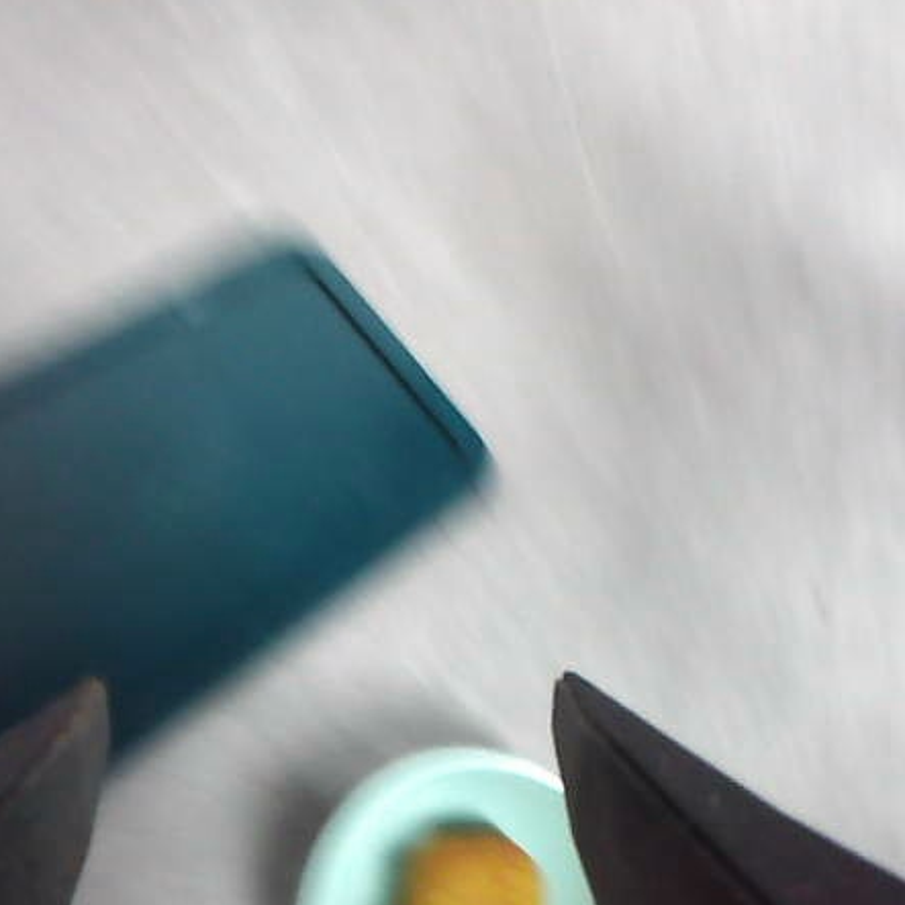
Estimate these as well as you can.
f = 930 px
In the wrist camera view, aligning the jaws with the mint-green bowl at <342, 899> takes a move of zero centimetres to the right and nineteen centimetres down.
